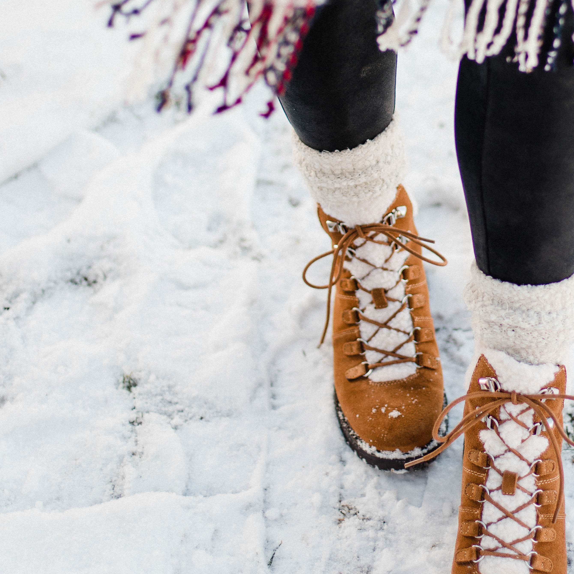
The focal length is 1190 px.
depth at the white fleece boot tongue at x=511, y=472: 38.7 in
depth to the cream knit sock at x=524, y=326: 37.2 in
true distance the white fleece boot tongue at x=511, y=472 to the tan suede boot at x=511, y=529: 1.8 in
the tan suede boot at x=511, y=529 depth value: 38.3 in
the surface at x=41, y=500 distance to camera: 41.5 in
Euclidean the surface at x=29, y=501–the cream knit sock at x=524, y=326: 18.8 in
the surface at x=41, y=288 depth (from camera): 47.7 in
